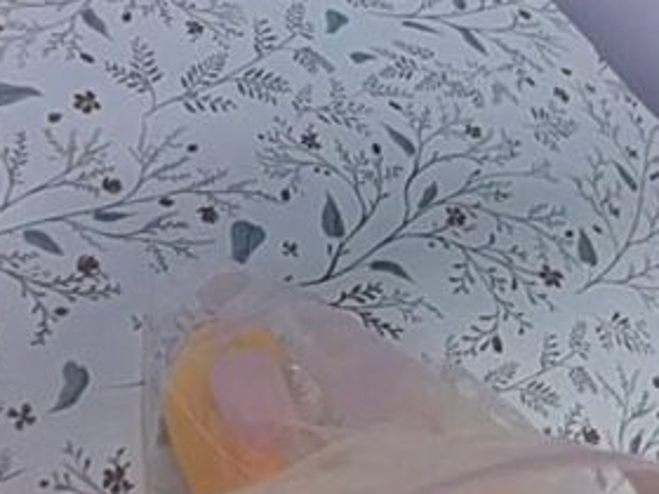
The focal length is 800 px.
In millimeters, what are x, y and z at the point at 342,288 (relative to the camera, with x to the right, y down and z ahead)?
(7, 23, 450)

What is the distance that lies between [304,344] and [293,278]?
0.133 ft

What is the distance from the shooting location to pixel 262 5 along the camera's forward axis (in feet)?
1.86

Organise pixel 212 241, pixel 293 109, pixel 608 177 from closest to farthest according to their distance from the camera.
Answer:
pixel 212 241 < pixel 293 109 < pixel 608 177

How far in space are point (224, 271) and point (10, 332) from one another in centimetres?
12.0

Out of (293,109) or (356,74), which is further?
(356,74)

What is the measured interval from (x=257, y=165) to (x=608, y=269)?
0.26 meters

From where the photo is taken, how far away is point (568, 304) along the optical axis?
511mm

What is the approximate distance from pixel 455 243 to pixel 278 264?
0.409ft

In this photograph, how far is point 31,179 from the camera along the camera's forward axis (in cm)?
41.0

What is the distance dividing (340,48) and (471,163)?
5.04 inches

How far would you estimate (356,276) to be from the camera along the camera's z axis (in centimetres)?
45.9

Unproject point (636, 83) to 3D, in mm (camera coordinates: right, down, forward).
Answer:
(311, -166, 762)

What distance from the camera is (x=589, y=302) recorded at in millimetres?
518

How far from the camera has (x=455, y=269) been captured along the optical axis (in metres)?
0.49

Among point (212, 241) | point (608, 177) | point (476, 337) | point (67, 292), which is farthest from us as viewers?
point (608, 177)

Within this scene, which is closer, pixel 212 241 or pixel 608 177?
pixel 212 241

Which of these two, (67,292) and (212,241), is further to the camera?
(212,241)

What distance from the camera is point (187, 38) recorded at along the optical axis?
51.6cm

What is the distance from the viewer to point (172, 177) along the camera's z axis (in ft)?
1.47

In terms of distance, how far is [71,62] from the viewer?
46.6 centimetres

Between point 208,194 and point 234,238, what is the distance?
0.03 meters

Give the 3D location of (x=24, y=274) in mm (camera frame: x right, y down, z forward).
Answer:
(-151, 15, 380)
